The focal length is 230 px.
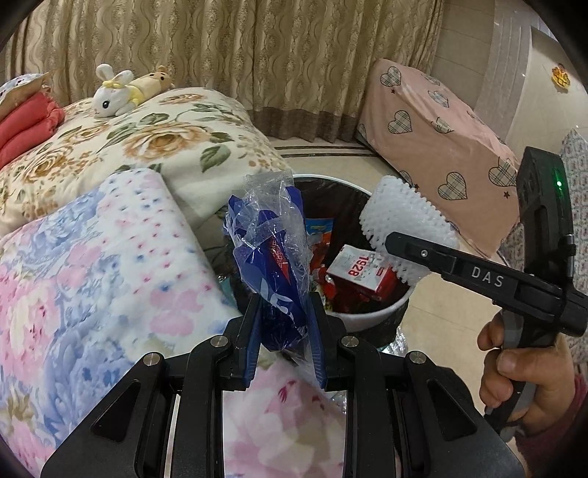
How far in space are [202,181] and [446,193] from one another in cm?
140.9

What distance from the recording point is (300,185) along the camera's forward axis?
0.29 m

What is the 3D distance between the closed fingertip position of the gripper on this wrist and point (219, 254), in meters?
0.36

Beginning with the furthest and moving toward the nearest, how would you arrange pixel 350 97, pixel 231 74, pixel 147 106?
pixel 350 97 > pixel 231 74 > pixel 147 106

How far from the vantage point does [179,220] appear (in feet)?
0.89

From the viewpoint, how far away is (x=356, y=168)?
1484 mm

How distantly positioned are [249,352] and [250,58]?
1.54 metres

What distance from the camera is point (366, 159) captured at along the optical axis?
1.61 metres

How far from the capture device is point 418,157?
48.73 inches

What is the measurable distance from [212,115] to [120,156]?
254 mm

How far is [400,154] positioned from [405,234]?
1536mm

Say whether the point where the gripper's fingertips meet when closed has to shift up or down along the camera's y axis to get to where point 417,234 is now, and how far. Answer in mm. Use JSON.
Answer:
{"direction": "up", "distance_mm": 41}

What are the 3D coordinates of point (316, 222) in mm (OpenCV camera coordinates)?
(49, -28, 324)

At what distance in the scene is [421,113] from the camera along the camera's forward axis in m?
1.10

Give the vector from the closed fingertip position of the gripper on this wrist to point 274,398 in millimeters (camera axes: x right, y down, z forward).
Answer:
(-6, 81, 9)

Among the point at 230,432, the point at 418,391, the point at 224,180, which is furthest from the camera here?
the point at 224,180

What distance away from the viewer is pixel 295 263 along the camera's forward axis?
0.358ft

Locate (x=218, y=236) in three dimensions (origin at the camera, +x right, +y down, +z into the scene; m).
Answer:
(-0.128, -0.011, 0.439)

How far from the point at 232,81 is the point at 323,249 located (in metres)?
1.34

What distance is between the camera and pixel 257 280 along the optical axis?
101mm

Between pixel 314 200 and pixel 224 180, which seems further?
pixel 224 180

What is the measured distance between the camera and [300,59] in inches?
46.11

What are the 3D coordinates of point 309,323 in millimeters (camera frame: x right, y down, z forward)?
(12, 37, 98)

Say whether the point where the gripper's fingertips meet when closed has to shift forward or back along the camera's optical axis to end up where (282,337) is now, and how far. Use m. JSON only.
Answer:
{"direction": "back", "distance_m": 0.025}

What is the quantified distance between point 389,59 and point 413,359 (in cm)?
211.2

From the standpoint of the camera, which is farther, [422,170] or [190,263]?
[422,170]

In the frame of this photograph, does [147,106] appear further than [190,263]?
Yes
